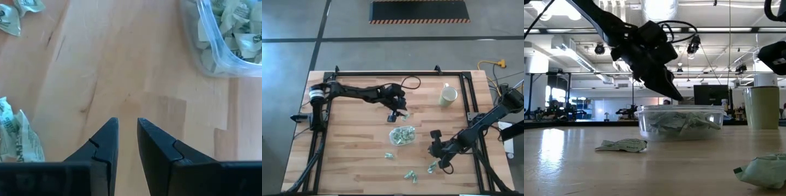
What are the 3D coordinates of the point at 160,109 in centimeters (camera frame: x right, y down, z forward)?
(2.7, 1.0, 16.9)

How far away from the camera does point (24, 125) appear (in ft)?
0.404

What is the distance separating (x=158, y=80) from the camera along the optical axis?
6.90 inches

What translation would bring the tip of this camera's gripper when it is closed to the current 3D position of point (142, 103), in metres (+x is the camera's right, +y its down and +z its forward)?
(0.010, -0.014, 0.057)

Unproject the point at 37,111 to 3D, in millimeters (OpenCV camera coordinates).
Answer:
(-79, 12, 144)

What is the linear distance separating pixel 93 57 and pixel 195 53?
10.5cm

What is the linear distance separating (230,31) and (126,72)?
0.098 metres

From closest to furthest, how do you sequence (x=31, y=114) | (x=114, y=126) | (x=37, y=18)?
(x=114, y=126)
(x=31, y=114)
(x=37, y=18)

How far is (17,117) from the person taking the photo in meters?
0.128

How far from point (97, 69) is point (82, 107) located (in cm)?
3.9

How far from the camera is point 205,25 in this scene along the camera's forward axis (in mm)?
150

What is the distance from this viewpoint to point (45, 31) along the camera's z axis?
0.161 metres

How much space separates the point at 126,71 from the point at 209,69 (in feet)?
0.268

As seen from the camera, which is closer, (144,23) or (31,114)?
(31,114)

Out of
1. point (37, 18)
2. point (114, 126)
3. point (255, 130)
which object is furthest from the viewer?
point (255, 130)

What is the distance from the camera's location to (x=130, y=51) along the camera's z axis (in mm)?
176

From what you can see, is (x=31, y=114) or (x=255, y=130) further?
(x=255, y=130)

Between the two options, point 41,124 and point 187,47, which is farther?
point 187,47

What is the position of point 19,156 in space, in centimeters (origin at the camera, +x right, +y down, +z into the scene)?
(-8.2, 4.3, 12.3)

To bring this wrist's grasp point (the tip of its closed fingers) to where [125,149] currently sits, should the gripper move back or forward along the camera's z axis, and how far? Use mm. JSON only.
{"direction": "forward", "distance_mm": 43}

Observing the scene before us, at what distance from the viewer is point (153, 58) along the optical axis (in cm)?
18.0

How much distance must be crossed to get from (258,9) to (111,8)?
132 mm

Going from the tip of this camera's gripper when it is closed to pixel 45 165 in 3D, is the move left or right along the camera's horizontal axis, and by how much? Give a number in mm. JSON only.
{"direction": "left", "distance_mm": 17}

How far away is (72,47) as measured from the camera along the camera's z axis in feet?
0.537

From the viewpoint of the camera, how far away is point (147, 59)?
0.178 m

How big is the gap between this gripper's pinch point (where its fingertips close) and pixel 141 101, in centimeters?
6.0

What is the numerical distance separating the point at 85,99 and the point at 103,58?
0.141 ft
